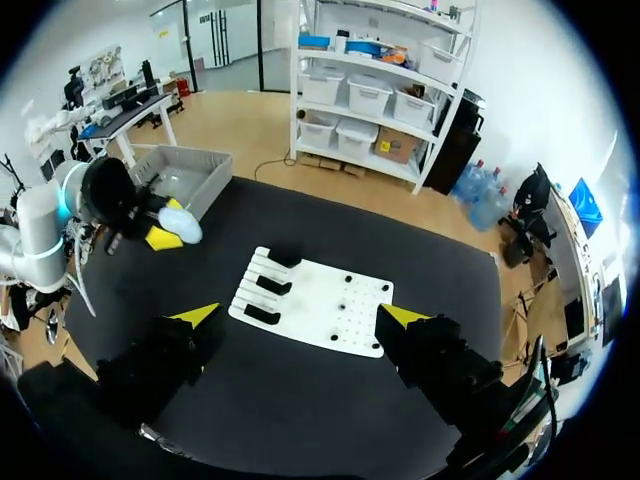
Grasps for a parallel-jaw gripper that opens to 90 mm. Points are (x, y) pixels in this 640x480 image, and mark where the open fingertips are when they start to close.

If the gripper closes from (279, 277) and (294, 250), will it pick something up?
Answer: Yes

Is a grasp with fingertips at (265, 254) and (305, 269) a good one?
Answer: Yes

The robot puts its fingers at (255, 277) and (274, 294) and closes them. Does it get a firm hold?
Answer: No

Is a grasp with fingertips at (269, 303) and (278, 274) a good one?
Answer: Yes

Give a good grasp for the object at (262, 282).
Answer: [[270, 298], [277, 279]]

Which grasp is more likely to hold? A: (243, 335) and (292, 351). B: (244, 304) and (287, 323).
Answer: B

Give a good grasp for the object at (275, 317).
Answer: [[259, 328], [267, 307]]

